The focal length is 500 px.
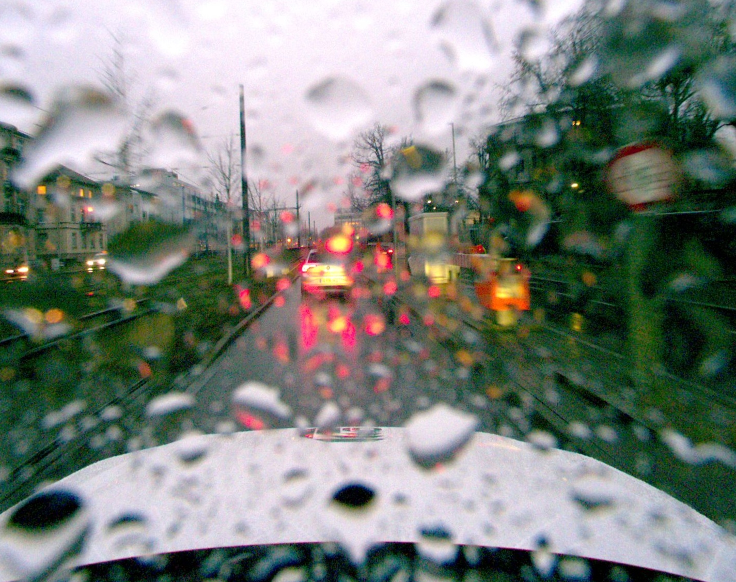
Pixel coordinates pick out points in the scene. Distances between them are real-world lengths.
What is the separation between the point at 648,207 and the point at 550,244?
0.81 m

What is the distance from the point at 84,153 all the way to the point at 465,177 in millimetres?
7562

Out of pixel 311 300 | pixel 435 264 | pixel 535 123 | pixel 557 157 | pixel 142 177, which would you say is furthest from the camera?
pixel 311 300

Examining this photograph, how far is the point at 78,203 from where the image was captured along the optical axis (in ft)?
233

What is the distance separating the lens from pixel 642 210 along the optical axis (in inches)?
168

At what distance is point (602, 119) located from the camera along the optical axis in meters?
4.23

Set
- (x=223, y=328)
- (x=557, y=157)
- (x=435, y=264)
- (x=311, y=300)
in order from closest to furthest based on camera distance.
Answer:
(x=557, y=157)
(x=223, y=328)
(x=435, y=264)
(x=311, y=300)

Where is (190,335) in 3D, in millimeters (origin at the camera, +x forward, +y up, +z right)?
(8119, -705, -2921)

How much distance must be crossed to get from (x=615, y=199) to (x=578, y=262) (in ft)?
1.92

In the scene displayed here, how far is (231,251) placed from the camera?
18.9 m

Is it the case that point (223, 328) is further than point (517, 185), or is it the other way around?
point (223, 328)

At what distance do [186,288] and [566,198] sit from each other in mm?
17260

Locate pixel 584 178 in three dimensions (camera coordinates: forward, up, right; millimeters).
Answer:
(4351, 963, 1841)

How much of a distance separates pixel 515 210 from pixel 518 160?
0.43 meters

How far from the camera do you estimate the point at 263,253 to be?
29.0m

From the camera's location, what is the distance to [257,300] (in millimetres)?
12946

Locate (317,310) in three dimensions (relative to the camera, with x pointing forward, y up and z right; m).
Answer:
(14.45, -0.53, -1.48)

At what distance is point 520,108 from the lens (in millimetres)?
4429

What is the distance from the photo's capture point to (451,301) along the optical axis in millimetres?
12254

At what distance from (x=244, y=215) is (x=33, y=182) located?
196 ft

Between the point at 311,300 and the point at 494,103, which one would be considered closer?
the point at 494,103

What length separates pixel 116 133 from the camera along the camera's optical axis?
870cm
